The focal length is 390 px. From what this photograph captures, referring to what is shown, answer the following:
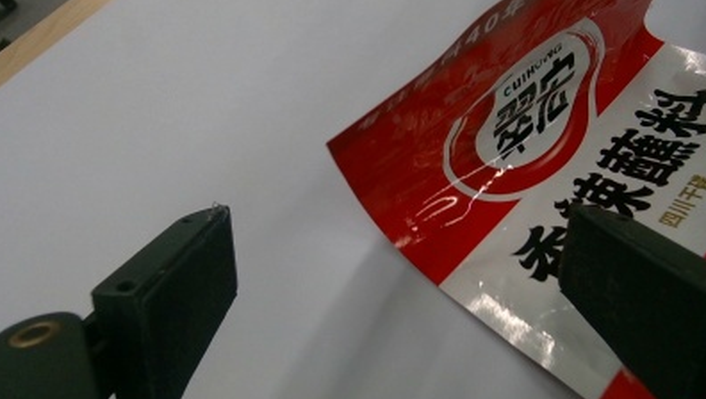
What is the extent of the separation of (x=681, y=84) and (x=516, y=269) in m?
0.112

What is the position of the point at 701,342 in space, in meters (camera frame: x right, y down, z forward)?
(0.057, 0.023, 0.062)

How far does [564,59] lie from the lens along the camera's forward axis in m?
0.156

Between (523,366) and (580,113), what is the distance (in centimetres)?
11.0

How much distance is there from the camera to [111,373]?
0.061 meters

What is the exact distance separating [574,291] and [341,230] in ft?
0.310

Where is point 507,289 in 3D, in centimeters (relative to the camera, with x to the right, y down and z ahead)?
(5.6, 3.2, 13.8)

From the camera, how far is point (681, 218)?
13.1 centimetres

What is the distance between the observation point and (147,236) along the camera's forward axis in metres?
0.183

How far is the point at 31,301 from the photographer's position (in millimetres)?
175

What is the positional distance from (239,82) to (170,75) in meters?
0.050

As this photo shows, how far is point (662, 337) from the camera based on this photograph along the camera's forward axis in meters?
0.069

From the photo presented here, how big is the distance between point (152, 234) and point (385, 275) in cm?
11.2

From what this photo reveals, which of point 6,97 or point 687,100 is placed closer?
point 687,100

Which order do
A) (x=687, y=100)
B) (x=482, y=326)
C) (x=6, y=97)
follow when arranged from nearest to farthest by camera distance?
(x=482, y=326) → (x=687, y=100) → (x=6, y=97)

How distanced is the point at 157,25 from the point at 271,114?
0.439ft

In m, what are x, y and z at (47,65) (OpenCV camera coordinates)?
(-0.210, -0.093, 0.267)

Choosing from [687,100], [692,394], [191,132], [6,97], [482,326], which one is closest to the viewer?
[692,394]

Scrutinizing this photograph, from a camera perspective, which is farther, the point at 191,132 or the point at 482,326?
the point at 191,132

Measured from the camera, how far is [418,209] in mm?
162

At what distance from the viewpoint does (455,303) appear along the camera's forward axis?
0.470ft

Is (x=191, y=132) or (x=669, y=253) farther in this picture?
(x=191, y=132)

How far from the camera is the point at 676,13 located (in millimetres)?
194
